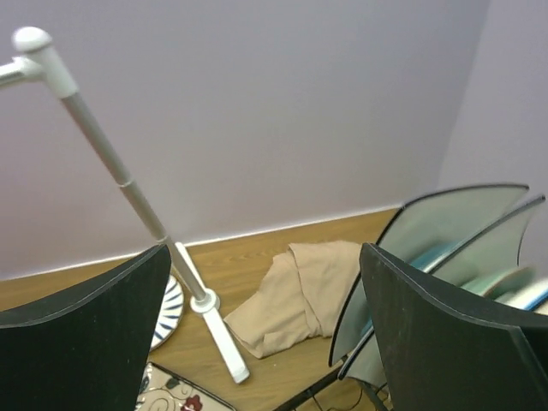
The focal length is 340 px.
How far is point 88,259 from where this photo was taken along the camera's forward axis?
85.7cm

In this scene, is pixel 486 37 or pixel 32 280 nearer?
pixel 486 37

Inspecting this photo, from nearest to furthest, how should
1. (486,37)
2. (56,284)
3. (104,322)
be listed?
(104,322)
(486,37)
(56,284)

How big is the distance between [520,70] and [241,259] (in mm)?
646

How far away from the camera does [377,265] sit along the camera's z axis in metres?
0.12

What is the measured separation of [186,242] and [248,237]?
0.16 m

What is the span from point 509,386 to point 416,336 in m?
0.03

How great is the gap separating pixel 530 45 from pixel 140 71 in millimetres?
605

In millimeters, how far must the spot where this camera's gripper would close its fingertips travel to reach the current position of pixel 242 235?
716

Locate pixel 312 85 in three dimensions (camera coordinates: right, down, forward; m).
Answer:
(0.066, -0.221, 0.608)

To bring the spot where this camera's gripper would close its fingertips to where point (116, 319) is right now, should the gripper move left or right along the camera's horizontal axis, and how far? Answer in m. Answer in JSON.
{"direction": "left", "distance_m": 0.042}

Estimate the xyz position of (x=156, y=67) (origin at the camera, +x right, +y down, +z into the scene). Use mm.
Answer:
(-197, -230, 548)

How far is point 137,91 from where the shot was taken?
57.2cm

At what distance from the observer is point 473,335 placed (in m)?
0.06

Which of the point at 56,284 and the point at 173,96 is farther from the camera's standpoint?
the point at 56,284

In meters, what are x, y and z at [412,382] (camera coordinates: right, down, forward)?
(0.038, 0.049, 0.093)

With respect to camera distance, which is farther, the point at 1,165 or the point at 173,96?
the point at 1,165

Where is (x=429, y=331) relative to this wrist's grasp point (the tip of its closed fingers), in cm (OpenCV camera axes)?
(4.4, 1.1, -6.7)

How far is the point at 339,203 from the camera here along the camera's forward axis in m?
0.84

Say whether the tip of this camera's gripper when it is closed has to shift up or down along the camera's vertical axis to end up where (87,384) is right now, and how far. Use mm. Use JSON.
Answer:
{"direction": "down", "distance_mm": 26}

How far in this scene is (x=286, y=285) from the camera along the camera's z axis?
2.313ft

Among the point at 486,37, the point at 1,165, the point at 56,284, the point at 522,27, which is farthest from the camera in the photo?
the point at 56,284

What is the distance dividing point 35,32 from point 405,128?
63.4 cm

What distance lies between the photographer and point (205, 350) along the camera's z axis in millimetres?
667

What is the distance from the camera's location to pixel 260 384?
61.1 cm

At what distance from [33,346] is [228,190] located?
0.70 meters

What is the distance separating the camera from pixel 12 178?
2.164 feet
